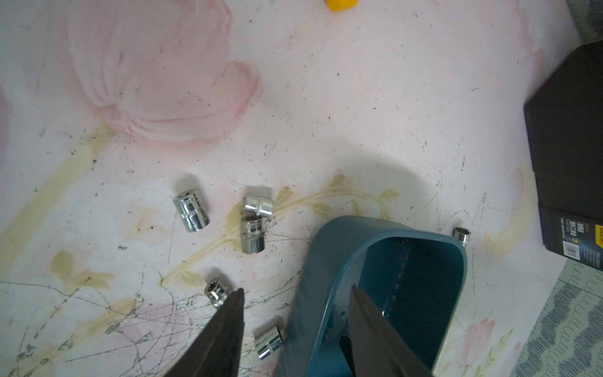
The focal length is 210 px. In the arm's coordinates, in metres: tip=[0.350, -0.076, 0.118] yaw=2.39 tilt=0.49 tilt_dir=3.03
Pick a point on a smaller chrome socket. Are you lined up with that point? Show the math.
Smaller chrome socket: pixel (260, 206)
Going straight down, the gripper lands at: (256, 230)
Offset right in the image ≈ 0.005 m
Offset up in the image ≈ 0.018 m
Image right, in the arm's axes = (cos(yaw), sin(yaw)) = (cos(2.39), sin(2.39)) = (-0.731, 0.683)
Image up, in the arm's axes = (-sin(yaw), cos(yaw)) = (-0.683, -0.731)
Move = offset right · image right + offset up · image up = 0.005 · (-0.731, 0.683) + 0.018 · (-0.683, -0.731) = (-0.016, -0.010) m
Goal = tip + move = (0.350, -0.076) + (-0.016, -0.010) = (0.334, -0.086) m
Distance to move = √((-0.016)² + (-0.010)²) = 0.019 m
Lined up (within 0.02 m)? 0.019 < 0.02, so yes
